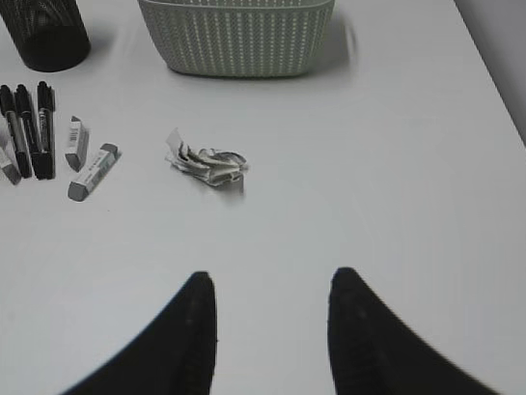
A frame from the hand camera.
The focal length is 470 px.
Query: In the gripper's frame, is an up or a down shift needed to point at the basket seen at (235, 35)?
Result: up
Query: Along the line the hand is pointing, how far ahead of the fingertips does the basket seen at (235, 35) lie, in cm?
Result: 40.1
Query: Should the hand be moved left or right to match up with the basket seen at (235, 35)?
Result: left
